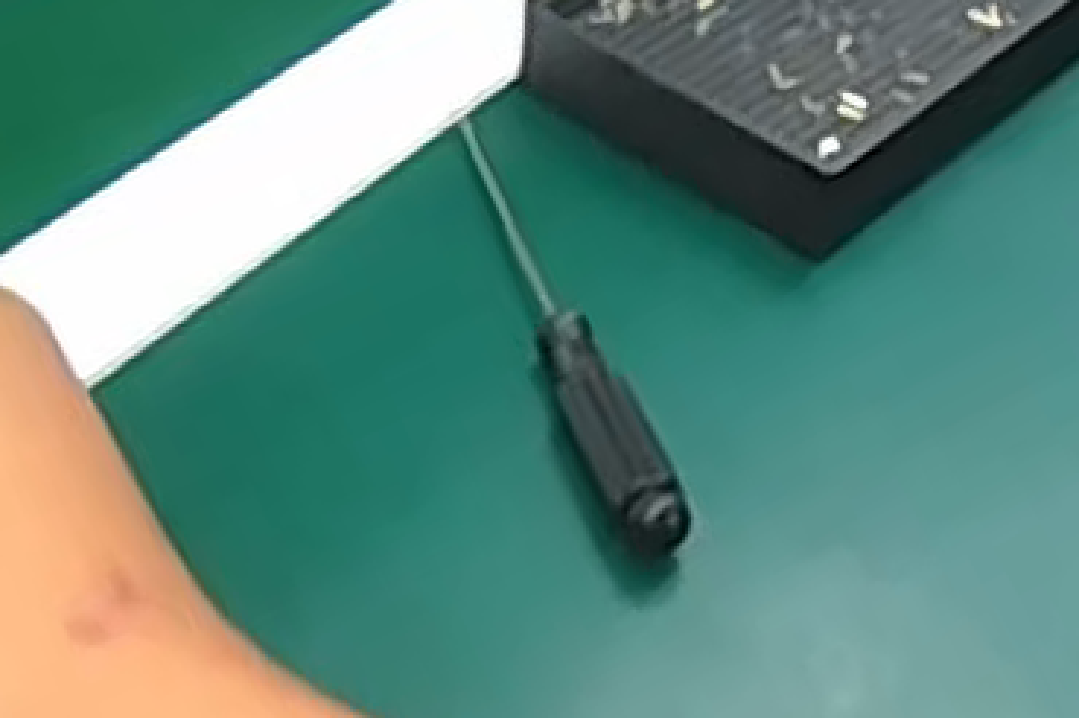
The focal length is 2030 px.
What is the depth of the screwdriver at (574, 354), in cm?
41.1
